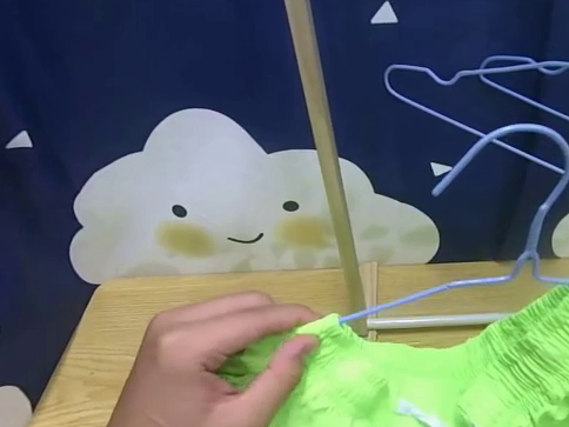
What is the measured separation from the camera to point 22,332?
2.050 feet

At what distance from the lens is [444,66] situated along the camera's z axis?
1.660 feet

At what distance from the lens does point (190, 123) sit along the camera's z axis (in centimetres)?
61.8

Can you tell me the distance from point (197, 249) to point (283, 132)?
0.230 metres

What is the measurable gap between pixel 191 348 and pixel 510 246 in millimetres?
477

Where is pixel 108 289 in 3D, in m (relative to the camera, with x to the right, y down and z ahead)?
(-0.224, 0.111, 0.789)

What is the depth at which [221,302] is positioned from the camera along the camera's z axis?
0.343m

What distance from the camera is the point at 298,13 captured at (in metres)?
0.362

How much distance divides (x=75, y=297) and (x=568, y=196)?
0.614 m

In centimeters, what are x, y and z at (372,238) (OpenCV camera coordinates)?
(11.0, 3.5, 69.3)

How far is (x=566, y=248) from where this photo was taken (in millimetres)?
652

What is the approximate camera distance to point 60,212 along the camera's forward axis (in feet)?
2.206

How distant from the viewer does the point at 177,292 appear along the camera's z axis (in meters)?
0.751

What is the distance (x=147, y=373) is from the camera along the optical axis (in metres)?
0.306

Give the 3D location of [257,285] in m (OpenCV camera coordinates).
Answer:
(-0.032, 0.101, 0.733)
